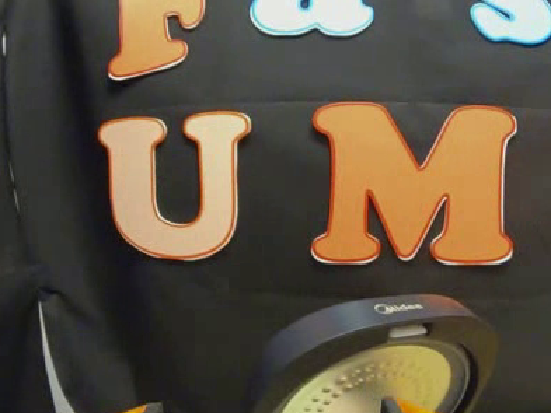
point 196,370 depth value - 85.0 cm.
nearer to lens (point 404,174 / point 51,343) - Point 404,174.
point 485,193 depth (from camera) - 70.7 cm.
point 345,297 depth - 75.9 cm.
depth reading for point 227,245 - 79.7 cm.
